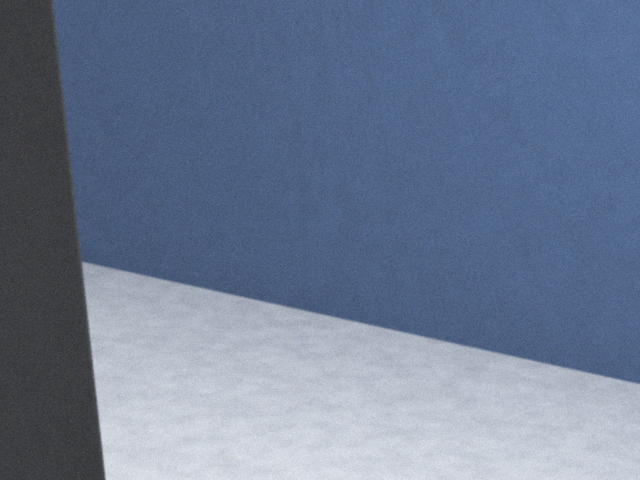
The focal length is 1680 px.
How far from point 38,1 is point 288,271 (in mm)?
4295

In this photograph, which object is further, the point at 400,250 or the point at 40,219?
the point at 400,250

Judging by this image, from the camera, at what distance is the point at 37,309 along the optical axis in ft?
1.854

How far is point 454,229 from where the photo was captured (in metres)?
4.475

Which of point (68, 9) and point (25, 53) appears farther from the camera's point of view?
point (68, 9)

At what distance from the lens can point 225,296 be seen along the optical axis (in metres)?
4.995

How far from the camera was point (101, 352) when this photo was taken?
446.7cm

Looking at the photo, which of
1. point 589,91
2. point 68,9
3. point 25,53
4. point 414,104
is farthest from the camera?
point 68,9

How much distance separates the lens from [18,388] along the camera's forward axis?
563mm

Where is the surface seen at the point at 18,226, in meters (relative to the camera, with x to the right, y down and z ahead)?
(-0.101, -0.005, 0.560)

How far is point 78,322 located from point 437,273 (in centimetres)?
397.6

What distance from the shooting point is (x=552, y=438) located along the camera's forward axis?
3850 mm

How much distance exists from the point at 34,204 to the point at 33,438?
79 millimetres

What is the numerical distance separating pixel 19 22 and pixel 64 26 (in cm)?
475.6

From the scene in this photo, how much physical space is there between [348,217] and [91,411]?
13.464ft

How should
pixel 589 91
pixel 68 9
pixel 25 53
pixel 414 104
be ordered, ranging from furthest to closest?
pixel 68 9 > pixel 414 104 > pixel 589 91 > pixel 25 53

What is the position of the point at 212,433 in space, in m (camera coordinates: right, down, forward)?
(-0.249, 0.448, 3.878)

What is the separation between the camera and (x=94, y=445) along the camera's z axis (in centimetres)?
58.8

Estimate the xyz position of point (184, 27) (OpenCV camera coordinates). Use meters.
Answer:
(-0.398, -0.624, 4.922)

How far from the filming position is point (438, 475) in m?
3.631

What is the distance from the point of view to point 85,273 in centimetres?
524.6

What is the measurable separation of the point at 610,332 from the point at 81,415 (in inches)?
147.92

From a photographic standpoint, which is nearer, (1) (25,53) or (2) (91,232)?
(1) (25,53)
